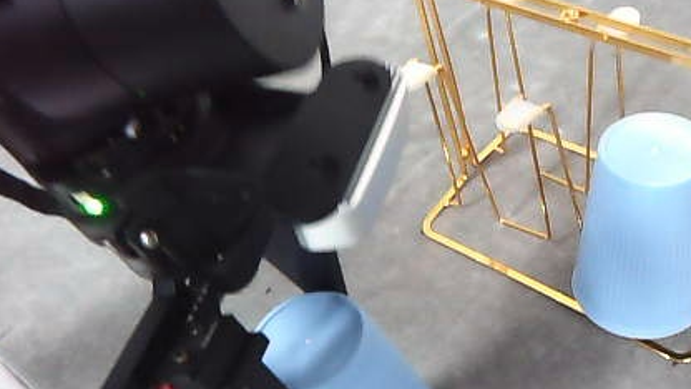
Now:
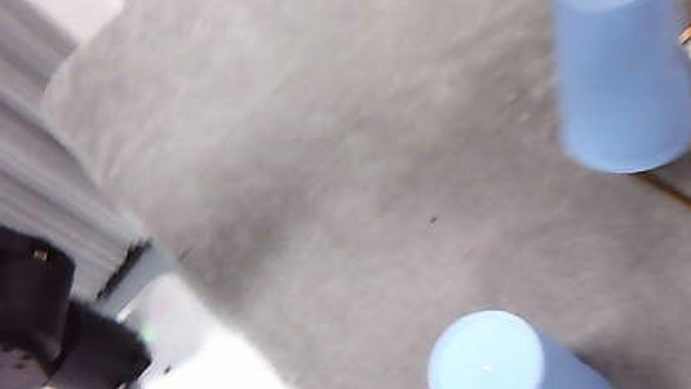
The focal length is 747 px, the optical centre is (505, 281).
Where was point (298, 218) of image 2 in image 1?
[131, 295]
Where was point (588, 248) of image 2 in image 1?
[414, 307]
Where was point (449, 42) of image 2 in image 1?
hidden
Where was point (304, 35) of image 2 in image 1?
hidden
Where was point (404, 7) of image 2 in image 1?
hidden
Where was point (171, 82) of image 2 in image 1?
hidden
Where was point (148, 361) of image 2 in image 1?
out of view
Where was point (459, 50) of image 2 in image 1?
hidden
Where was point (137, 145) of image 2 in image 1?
out of view
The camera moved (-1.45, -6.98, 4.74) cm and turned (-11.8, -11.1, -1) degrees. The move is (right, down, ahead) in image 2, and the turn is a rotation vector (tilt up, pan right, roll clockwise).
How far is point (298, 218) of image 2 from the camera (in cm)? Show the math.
In image 1: (131, 295)
Lens distortion: small
Without the rotation = (131, 295) rotated by (11.8, 11.1, 1) degrees = (295, 139)
Shift in y = 139 − 218 = -79 px
Pixels from centre = 139 − 281 = -142 px
Depth = (focal length × move down − pixels from centre × move ahead) ÷ shift = (747 × (-6.98) − (-142) × 4.74) ÷ (-79) = (-5214.06 − (-673.08)) ÷ (-79) = -4540.98 ÷ (-79) = 57.5 cm
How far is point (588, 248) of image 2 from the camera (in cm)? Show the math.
In image 1: (414, 307)
Lens distortion: small
Without the rotation = (414, 307) rotated by (11.8, 11.1, 1) degrees = (560, 151)
Shift in y = 151 − 248 = -97 px
Pixels from centre = 151 − 281 = -130 px
Depth = (focal length × move down − pixels from centre × move ahead) ÷ shift = (747 × (-6.98) − (-130) × 4.74) ÷ (-97) = (-5214.06 − (-616.2)) ÷ (-97) = -4597.86 ÷ (-97) = 47.4 cm
